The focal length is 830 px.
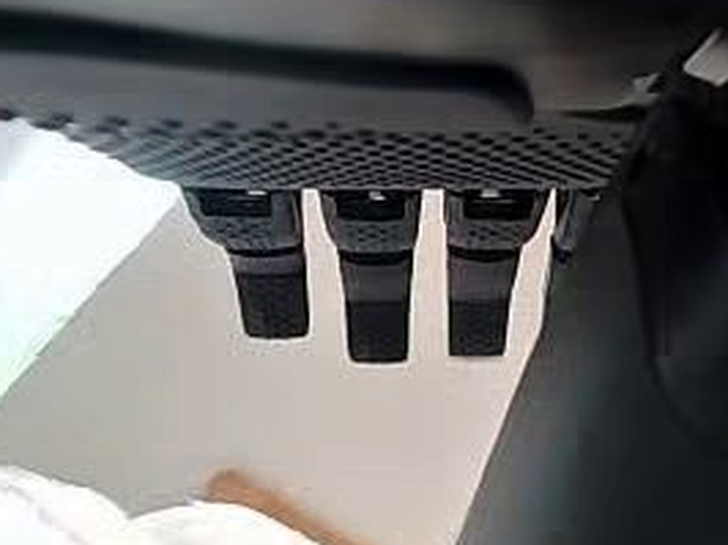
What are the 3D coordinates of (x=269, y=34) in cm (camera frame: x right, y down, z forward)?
(-0.7, -1.9, 6.9)

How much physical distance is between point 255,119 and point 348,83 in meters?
0.013

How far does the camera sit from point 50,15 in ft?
0.223

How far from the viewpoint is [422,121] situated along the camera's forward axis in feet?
0.259

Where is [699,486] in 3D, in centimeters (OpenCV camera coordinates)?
(2.5, 1.6, 5.9)

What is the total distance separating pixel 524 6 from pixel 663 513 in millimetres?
40

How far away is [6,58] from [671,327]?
2.32 inches

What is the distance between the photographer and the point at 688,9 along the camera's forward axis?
0.062 meters

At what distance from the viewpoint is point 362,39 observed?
0.225 ft

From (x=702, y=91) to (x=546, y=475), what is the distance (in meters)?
0.034

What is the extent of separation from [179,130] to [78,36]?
0.055 ft

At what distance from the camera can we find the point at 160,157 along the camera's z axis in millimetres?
94

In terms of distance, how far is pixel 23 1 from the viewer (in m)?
0.067

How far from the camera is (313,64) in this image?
0.234 feet

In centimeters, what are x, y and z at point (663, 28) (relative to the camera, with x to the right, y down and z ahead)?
(2.3, -1.9, 6.4)

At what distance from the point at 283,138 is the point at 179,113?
1.0 centimetres

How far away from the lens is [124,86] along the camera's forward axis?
77 millimetres

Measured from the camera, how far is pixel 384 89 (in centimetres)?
7.4
